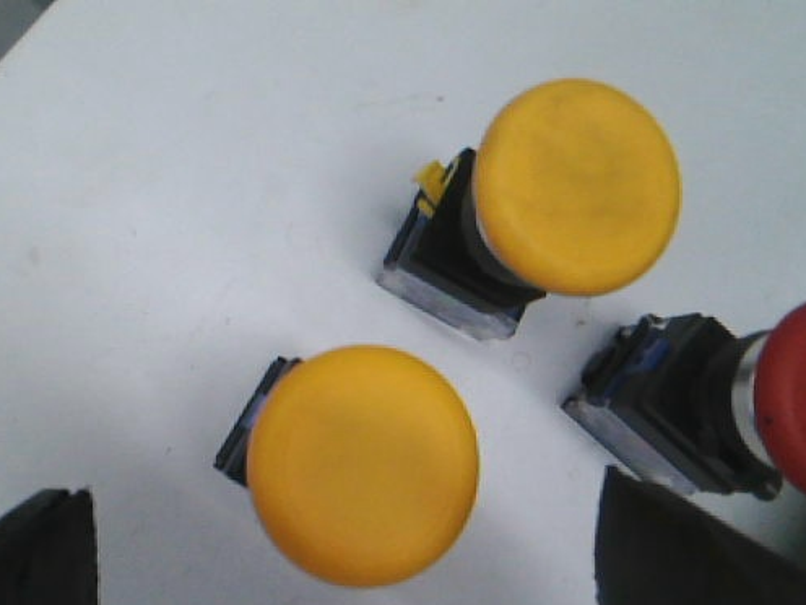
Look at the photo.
- For a two-finger grasp, how wide is the yellow button at pixel (364, 446)? Measure in inches.
= 1.5
- How far away from the viewer does the yellow button at pixel (364, 446) sit? Measure in inches.
= 5.0
